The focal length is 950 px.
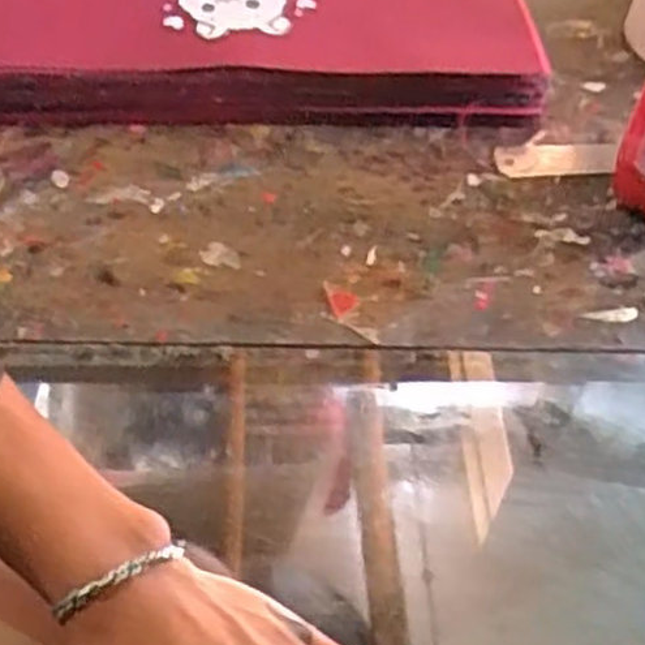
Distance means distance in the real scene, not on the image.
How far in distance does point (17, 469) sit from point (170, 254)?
0.646ft

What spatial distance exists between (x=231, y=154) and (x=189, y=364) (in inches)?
6.02

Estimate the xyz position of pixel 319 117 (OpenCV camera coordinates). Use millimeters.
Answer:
(-2, -124, 593)

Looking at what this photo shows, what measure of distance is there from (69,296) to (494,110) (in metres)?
0.278

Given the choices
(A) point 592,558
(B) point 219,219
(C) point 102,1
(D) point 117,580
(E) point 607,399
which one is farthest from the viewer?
(C) point 102,1

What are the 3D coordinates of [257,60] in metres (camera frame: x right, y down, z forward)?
(-0.039, -0.153, 0.574)

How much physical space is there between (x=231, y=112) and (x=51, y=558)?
321mm

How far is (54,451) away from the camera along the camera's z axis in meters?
0.361

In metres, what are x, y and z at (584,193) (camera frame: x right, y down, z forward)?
(0.156, -0.076, 0.579)

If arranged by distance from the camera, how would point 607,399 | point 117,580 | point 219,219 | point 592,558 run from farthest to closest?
1. point 219,219
2. point 607,399
3. point 592,558
4. point 117,580

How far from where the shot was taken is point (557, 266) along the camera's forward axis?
1.755 ft

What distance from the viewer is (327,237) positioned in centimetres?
53.7

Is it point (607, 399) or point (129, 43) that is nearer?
point (607, 399)

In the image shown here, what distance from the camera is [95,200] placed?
1.785 ft

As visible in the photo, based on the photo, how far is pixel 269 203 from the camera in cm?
55.1

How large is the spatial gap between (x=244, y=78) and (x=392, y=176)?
0.104 m

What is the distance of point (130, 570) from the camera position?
34.8 centimetres

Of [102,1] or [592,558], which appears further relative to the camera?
[102,1]

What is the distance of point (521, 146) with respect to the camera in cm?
59.6

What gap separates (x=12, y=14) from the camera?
22.96 inches

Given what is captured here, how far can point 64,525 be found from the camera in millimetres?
347

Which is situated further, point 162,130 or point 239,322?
point 162,130

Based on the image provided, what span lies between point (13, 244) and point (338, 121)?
21.0 centimetres
